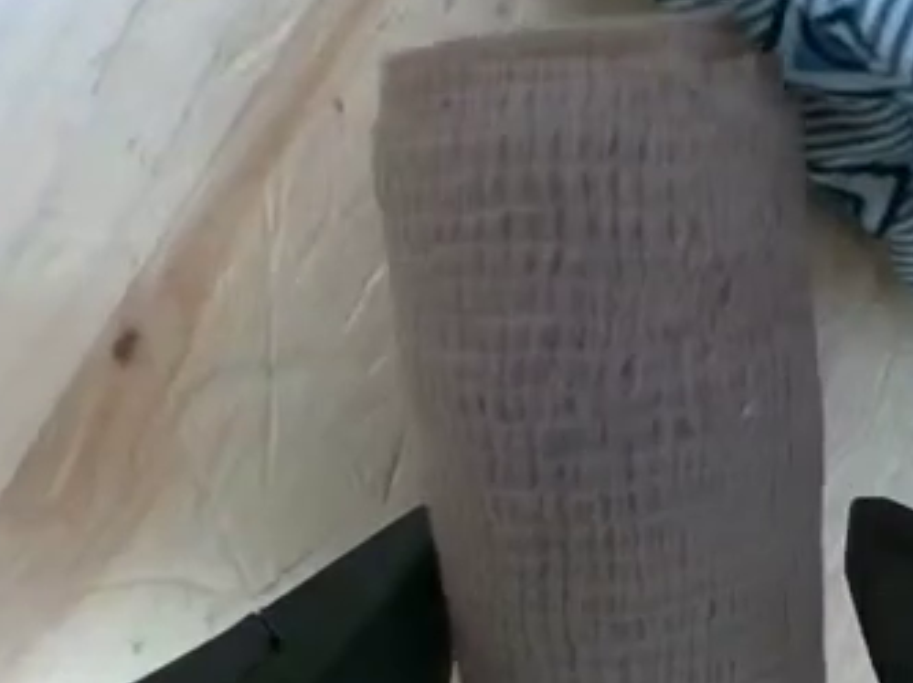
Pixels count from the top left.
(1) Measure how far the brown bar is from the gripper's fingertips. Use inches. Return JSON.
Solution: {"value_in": 1.3}
